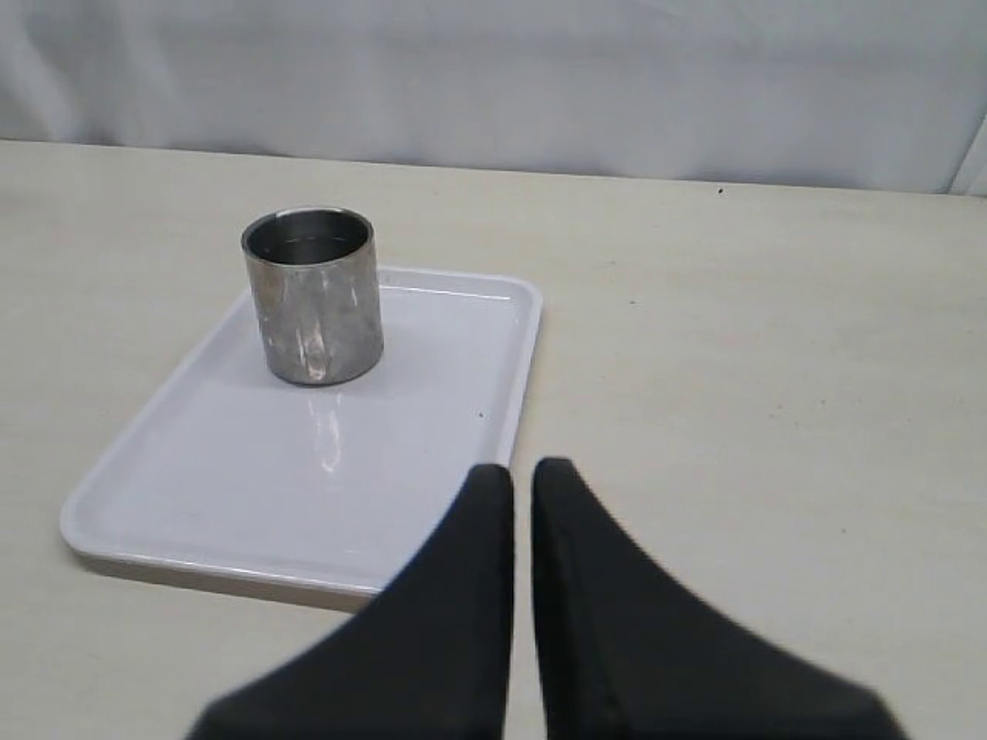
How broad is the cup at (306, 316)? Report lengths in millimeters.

~67 mm

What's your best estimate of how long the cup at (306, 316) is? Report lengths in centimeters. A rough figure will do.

~10 cm

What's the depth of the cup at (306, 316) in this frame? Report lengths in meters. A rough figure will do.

~0.41 m

